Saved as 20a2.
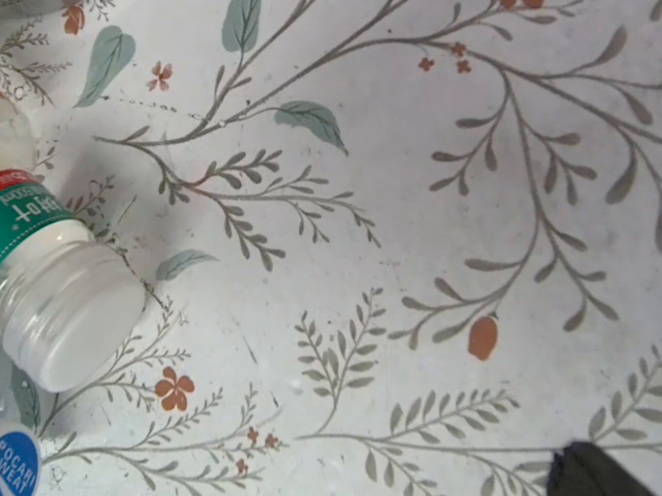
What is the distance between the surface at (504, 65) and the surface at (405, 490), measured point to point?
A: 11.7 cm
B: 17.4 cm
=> A: 11.7 cm
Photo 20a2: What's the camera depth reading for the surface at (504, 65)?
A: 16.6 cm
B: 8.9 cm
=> A: 16.6 cm
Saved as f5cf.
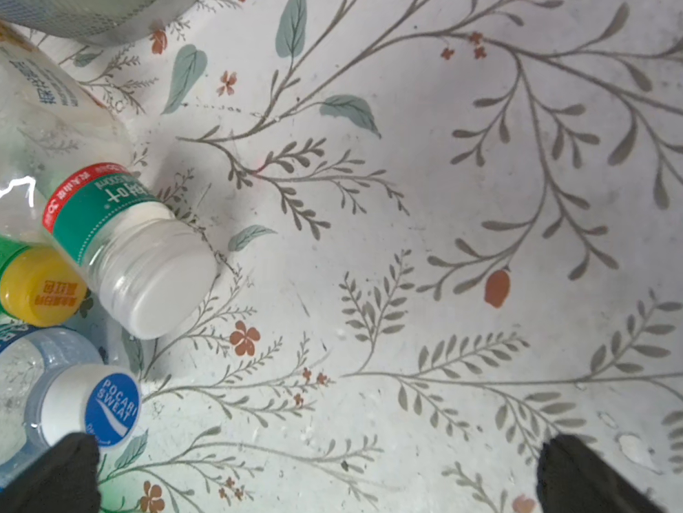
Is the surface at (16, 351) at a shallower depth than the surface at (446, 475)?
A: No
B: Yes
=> A: No
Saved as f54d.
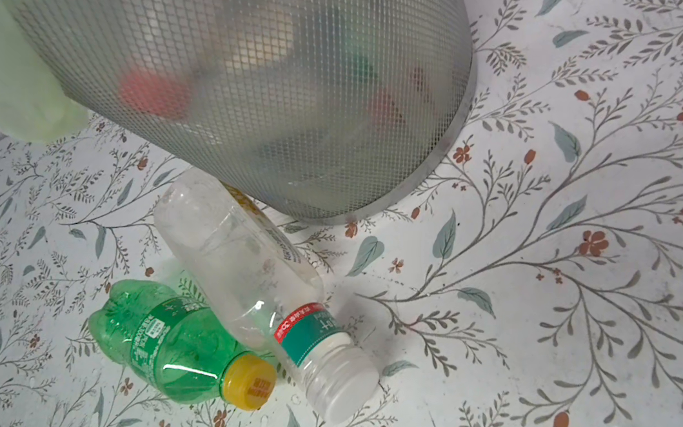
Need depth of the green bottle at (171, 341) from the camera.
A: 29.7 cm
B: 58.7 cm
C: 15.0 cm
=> A: 29.7 cm
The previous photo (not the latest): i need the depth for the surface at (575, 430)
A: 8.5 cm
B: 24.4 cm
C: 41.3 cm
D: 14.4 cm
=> D: 14.4 cm
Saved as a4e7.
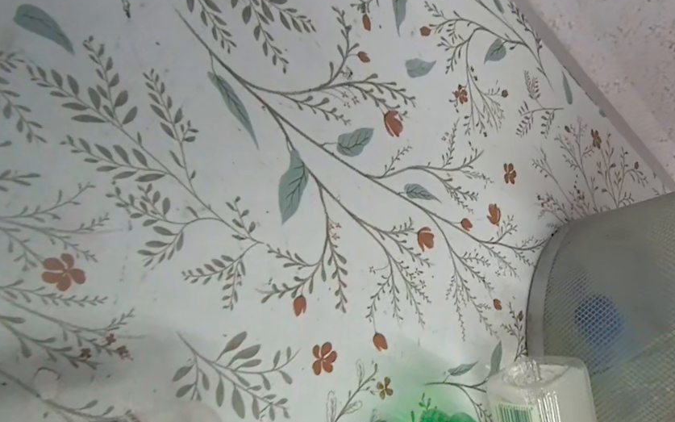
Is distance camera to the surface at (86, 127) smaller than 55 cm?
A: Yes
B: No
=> A: Yes
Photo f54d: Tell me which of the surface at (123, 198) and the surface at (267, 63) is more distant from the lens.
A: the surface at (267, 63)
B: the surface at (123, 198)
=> B: the surface at (123, 198)
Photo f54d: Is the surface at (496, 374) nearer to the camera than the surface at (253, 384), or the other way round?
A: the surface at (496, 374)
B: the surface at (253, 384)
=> A: the surface at (496, 374)
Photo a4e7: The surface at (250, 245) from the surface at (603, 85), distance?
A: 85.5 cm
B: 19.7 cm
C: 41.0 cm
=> C: 41.0 cm
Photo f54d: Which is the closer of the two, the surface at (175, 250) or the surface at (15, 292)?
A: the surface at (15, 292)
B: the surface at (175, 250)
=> B: the surface at (175, 250)
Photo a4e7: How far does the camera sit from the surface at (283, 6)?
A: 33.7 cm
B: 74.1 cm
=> A: 33.7 cm
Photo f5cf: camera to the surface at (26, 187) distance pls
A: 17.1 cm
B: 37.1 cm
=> A: 17.1 cm
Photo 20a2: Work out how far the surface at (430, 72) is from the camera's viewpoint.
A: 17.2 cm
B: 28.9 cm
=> A: 17.2 cm
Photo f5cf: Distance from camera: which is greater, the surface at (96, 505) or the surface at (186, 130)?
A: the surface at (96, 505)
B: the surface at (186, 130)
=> B: the surface at (186, 130)
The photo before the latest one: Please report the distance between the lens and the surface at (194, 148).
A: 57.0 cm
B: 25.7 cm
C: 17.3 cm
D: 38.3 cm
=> B: 25.7 cm
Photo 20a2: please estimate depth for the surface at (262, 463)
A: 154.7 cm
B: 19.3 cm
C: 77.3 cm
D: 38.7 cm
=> B: 19.3 cm
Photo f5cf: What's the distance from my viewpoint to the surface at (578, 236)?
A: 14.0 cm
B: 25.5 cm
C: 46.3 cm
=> A: 14.0 cm
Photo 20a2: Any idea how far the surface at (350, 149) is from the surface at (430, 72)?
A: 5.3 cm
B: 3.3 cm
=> B: 3.3 cm
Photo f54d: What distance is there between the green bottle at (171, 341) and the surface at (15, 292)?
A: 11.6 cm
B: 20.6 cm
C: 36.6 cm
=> C: 36.6 cm
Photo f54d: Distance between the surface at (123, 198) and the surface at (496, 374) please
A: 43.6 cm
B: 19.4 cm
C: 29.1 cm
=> A: 43.6 cm
